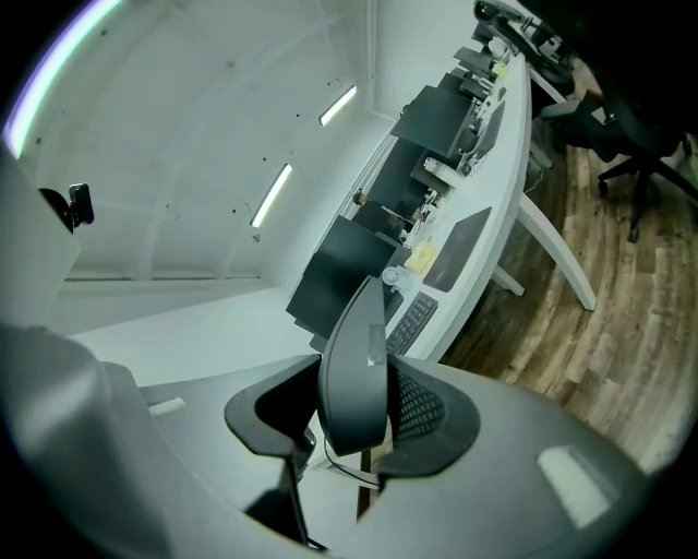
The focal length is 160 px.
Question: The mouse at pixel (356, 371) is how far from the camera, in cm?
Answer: 8

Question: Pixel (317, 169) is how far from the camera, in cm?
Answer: 354

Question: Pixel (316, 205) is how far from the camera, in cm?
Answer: 363

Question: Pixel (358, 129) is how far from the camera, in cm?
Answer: 333

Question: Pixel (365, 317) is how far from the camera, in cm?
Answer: 9

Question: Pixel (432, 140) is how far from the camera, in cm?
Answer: 62

